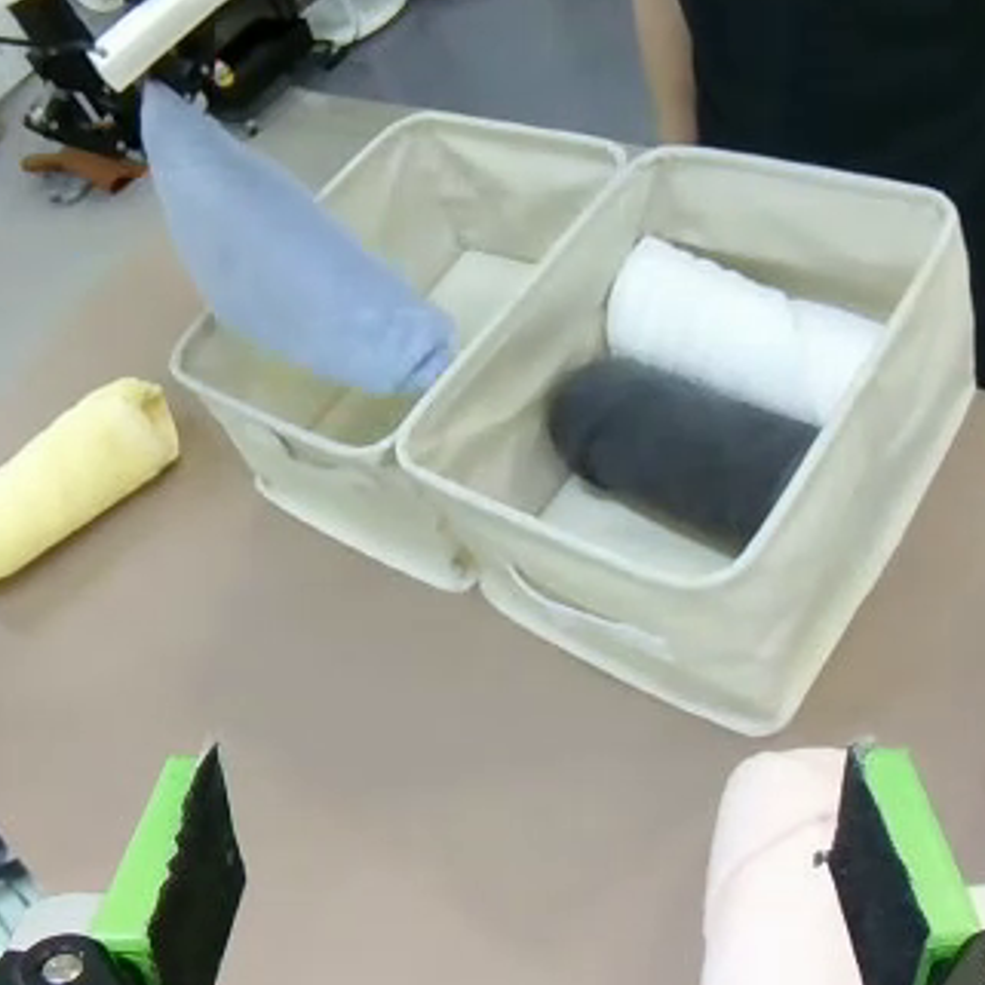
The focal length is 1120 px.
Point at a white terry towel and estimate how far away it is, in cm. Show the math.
Location: (682, 311)
Edges: (718, 388), (757, 284)
Size in the image = √((757 - 718)² + (388 - 284)²) = 111 px
Physical size ≈ 6.9 cm
Depth = focal length · physical size / size in the image = 1120 · 6.9 / 111 = 69.6 cm
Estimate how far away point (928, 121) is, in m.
0.714
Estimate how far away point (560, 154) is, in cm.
74.6
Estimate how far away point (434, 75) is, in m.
2.894
